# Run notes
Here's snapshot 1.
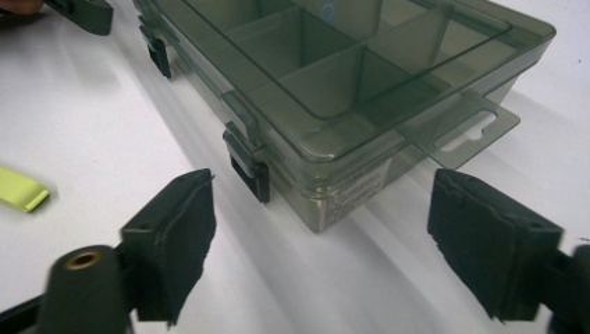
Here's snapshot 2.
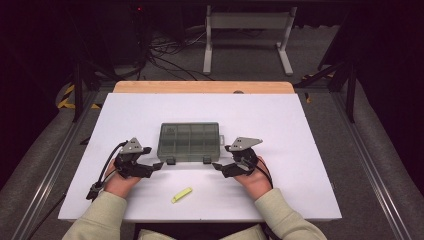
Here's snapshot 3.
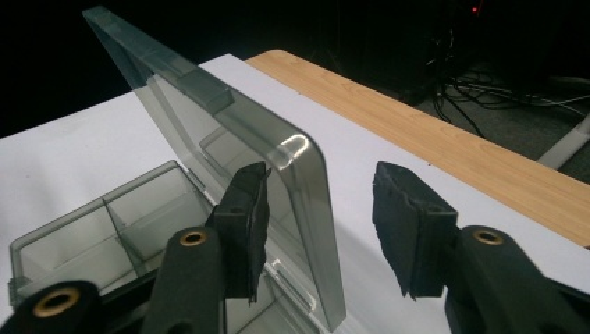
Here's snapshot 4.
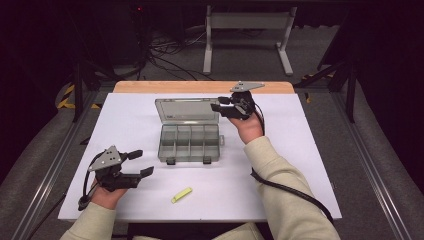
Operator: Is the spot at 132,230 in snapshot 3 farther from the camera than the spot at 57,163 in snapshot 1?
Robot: Yes.
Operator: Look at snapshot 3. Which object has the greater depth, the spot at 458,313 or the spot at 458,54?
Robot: The spot at 458,54.
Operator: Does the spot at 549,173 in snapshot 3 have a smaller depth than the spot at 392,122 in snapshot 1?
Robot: No.
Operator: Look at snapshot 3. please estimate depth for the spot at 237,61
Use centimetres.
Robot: 51.0 centimetres.
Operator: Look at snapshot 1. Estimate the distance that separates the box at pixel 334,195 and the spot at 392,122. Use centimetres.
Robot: 3.0 centimetres.
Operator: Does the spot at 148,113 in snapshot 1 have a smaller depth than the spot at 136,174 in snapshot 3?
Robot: Yes.
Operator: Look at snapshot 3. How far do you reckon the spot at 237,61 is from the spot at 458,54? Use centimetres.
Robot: 149.1 centimetres.
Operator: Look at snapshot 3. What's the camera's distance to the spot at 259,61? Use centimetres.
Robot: 54.2 centimetres.
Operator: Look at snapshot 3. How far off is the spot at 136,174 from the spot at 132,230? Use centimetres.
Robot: 12.1 centimetres.
